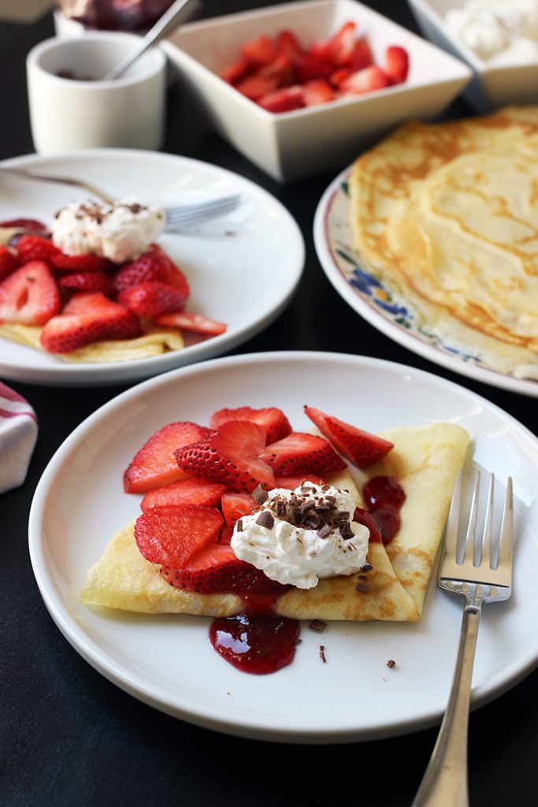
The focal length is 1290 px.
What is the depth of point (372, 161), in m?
0.731
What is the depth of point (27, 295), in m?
0.626
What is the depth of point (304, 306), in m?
0.666
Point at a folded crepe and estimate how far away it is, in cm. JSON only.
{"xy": [339, 594], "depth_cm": 46.5}
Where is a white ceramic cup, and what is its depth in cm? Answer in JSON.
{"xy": [94, 96], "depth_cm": 74.2}
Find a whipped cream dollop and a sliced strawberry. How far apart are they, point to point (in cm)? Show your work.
Whipped cream dollop: at (303, 535), depth ≈ 45.9 cm
Sliced strawberry: at (220, 574), depth ≈ 46.2 cm
Difference across the image ≈ 3.3 cm
Depth difference = 46.2 - 45.9 = 0.3 cm
Total distance = √(difference across the image² + depth difference²) = √(3.3² + 0.3²) = 3.3 cm
